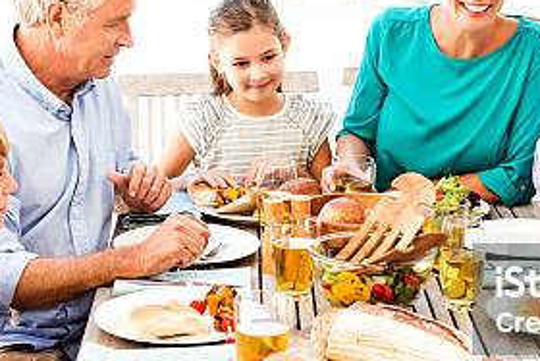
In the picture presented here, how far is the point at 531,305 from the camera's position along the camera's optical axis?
7.80ft

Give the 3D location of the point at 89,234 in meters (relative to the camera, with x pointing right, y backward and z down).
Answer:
(-0.36, -2.99, 0.11)

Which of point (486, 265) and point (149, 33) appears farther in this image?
point (149, 33)

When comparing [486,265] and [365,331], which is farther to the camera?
[486,265]

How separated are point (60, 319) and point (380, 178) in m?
0.96

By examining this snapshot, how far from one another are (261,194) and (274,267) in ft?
1.76

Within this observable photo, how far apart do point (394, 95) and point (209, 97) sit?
440 mm

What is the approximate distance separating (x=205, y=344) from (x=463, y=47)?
1398 mm

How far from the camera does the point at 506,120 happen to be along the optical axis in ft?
11.3

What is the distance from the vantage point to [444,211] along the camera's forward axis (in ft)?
8.02

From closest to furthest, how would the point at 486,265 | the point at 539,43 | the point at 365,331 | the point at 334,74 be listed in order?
1. the point at 365,331
2. the point at 486,265
3. the point at 539,43
4. the point at 334,74

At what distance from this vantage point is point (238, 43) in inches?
131

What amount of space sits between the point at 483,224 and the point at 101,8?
0.85 m

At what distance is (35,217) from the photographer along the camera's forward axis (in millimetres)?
2933

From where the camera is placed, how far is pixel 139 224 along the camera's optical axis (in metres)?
3.00

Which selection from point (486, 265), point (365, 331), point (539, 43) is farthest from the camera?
point (539, 43)

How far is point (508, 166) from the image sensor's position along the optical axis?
133 inches

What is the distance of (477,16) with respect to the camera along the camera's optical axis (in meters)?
3.34

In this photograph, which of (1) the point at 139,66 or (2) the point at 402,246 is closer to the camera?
(2) the point at 402,246

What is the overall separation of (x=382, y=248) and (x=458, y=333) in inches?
11.1

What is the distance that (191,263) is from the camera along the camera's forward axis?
272 centimetres

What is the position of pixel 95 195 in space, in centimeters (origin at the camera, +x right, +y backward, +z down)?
(-35, -302, 3)

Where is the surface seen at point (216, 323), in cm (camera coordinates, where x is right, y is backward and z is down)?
(-8, -237, 23)
